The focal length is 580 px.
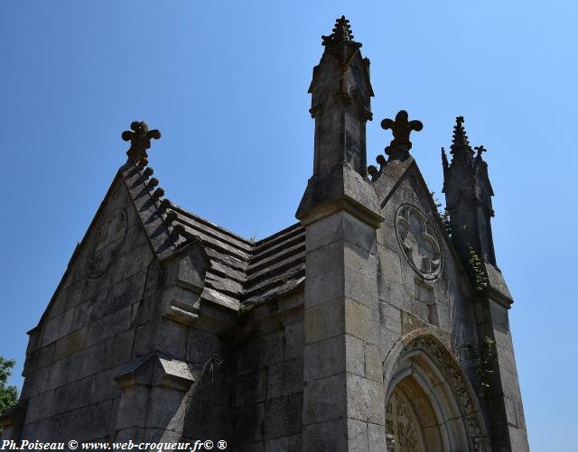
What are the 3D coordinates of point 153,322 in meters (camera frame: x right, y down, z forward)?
(-1.95, 1.39, 8.36)

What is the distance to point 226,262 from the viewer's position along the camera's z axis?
1090 cm

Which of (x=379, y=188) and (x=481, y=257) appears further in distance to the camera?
(x=481, y=257)

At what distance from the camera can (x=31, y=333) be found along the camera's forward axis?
11719 mm

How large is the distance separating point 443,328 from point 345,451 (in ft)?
13.0

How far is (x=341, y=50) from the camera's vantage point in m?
9.42

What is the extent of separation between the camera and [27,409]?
10.7 metres

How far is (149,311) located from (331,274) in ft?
9.59

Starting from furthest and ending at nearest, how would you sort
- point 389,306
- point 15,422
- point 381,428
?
1. point 15,422
2. point 389,306
3. point 381,428

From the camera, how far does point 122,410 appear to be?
7539mm

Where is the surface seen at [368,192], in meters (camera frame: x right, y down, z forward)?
(1.15, -0.48, 8.35)

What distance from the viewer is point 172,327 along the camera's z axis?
8.25 metres

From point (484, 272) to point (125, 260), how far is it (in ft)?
21.6

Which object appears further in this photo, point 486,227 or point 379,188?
point 486,227

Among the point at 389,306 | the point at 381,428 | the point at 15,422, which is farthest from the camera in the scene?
the point at 15,422

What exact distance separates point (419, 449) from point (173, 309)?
4.35 metres

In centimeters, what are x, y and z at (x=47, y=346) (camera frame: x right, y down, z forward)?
(-458, 229, 1105)

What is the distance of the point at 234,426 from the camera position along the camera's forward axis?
8.42m

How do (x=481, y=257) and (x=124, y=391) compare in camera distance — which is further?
(x=481, y=257)

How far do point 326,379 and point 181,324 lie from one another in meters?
2.57

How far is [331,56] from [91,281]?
233 inches

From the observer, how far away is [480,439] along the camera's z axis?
30.2 feet

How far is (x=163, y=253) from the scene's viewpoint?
356 inches
